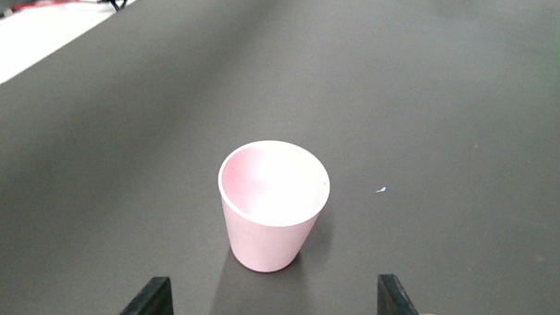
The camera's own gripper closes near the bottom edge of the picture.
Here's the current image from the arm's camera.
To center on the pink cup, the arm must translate left.
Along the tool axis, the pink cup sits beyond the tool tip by 121 millimetres.
